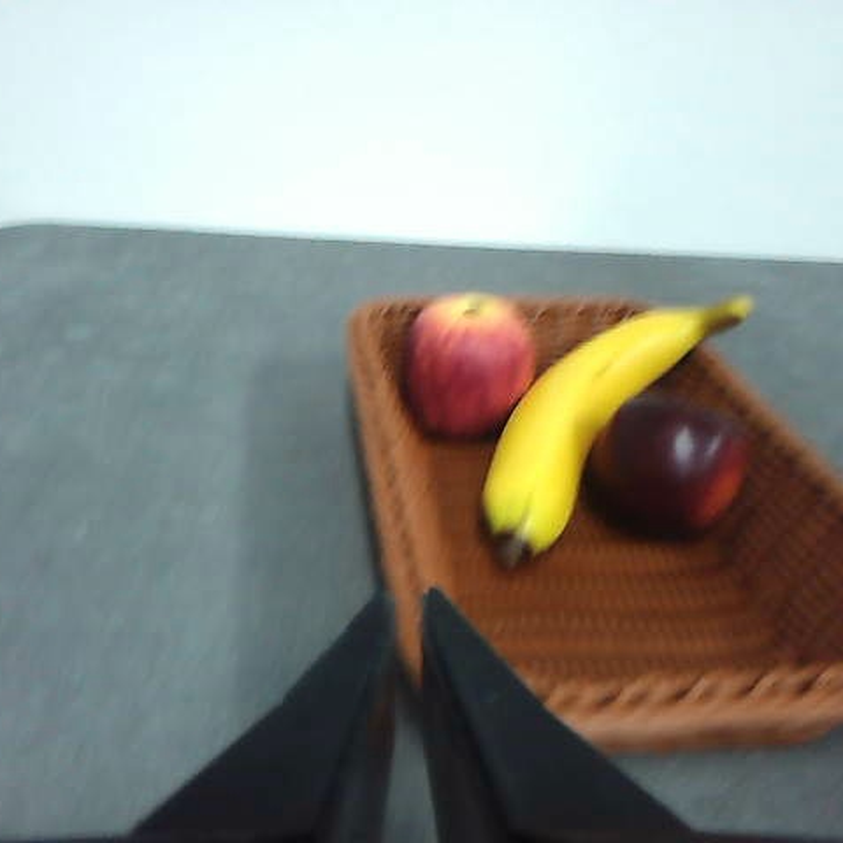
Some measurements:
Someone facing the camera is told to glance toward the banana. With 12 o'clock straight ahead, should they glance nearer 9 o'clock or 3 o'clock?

9 o'clock

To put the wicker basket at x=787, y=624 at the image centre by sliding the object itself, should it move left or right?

left

